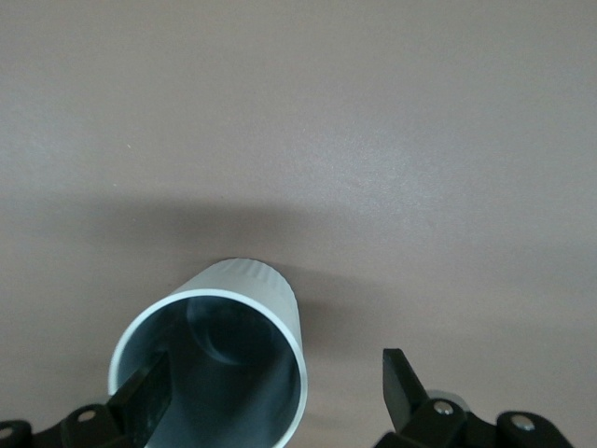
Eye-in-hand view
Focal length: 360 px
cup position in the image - (219,364)
